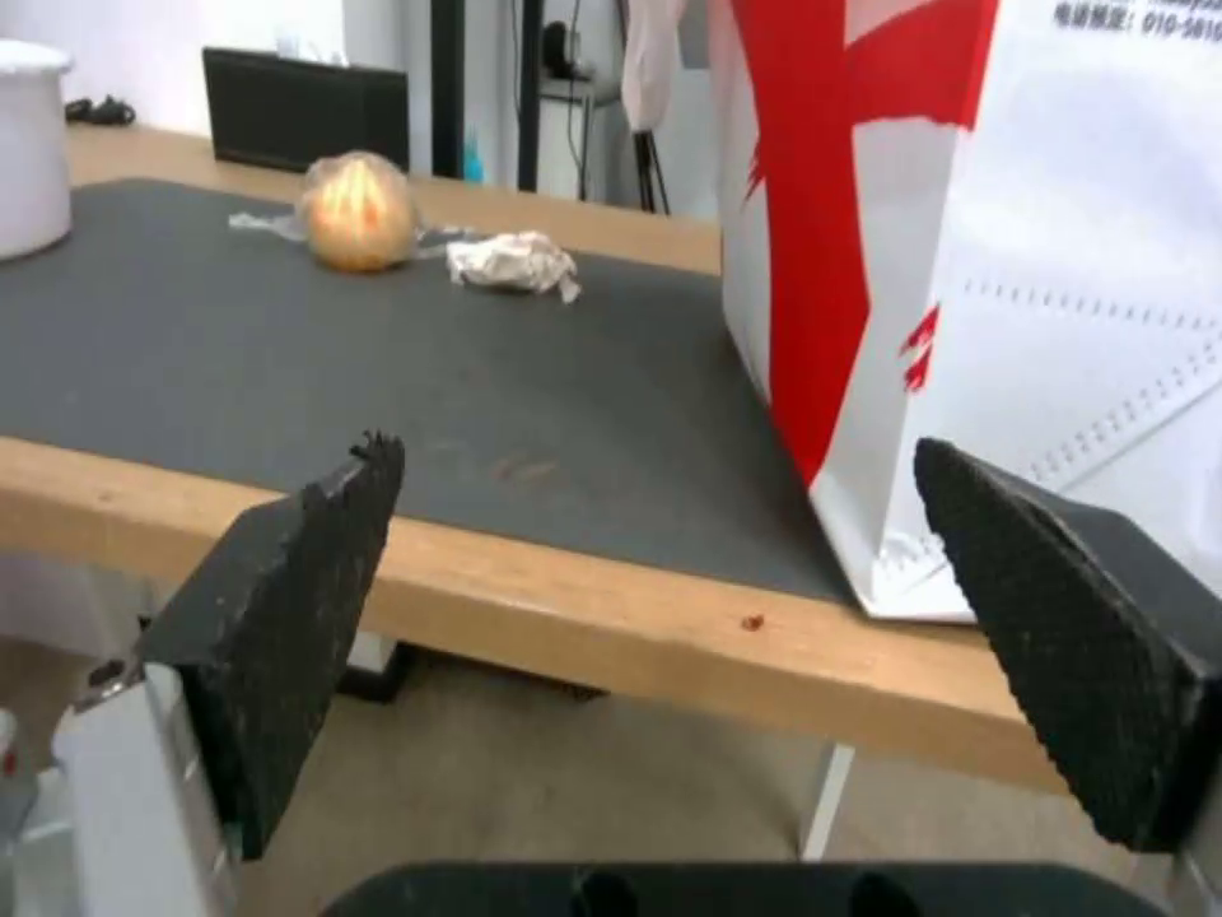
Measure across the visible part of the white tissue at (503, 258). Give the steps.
Real size ≈ 10.2 cm
Endpoints: (446, 248), (576, 272)
Apparent size = √((576 − 446)² + (272 − 248)²) = 132 px
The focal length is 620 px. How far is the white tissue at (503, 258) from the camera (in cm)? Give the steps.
Distance = focal length × real size / apparent size = 620 × 10.2 / 132 = 47.9 cm
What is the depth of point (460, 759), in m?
1.166
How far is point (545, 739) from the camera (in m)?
1.221
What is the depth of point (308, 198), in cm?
47.0
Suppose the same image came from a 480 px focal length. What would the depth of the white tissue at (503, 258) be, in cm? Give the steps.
Distance = focal length × real size / apparent size = 480 × 10.2 / 132 = 37.1 cm
